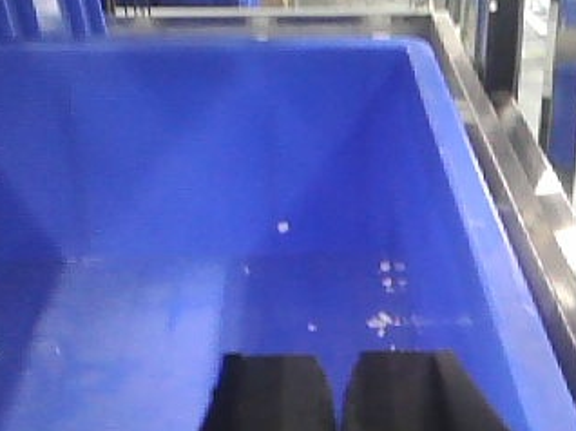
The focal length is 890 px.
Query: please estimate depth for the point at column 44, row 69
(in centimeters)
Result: Depth: 59.7 cm.
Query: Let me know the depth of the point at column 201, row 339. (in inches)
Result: It's 23.1 in away.
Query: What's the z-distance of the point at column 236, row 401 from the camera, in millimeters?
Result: That's 99 mm.
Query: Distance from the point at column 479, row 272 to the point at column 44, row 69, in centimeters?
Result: Looks like 34.9 cm.
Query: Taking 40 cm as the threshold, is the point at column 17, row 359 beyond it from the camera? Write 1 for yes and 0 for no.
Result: 1
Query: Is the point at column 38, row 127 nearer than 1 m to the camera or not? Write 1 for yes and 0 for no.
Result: 1
